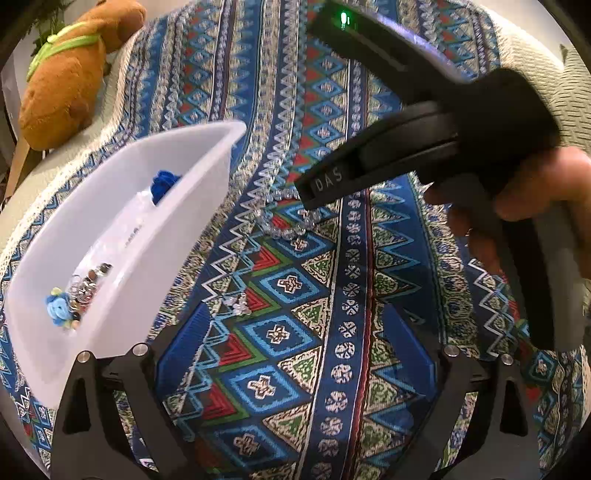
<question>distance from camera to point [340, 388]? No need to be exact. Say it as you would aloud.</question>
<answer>One hundred four millimetres</answer>
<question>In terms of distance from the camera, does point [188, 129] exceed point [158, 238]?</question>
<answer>Yes</answer>
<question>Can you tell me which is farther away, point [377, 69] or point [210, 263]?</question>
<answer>Point [210, 263]</answer>
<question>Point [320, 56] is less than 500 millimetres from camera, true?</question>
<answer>Yes</answer>
